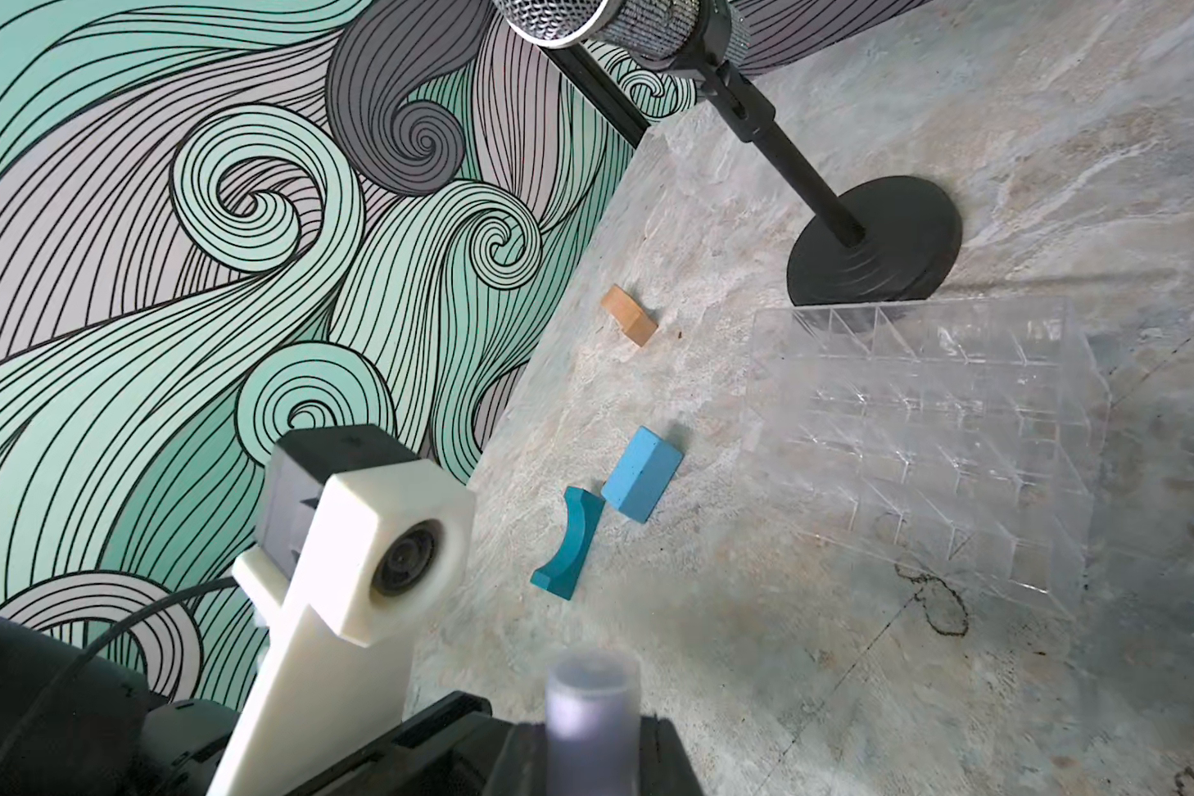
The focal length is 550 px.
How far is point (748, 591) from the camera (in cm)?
30.5
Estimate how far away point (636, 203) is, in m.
0.578
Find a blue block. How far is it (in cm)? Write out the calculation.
Pixel: (649, 461)
Edge pixels: (621, 511), (663, 440)
Size in pixels = √((663 - 621)² + (511 - 440)²) = 82 px
Actual size ≈ 5.3 cm
Depth = focal length · actual size / size in pixels = 550 · 5.3 / 82 = 35.5 cm
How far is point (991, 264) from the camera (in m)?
0.283
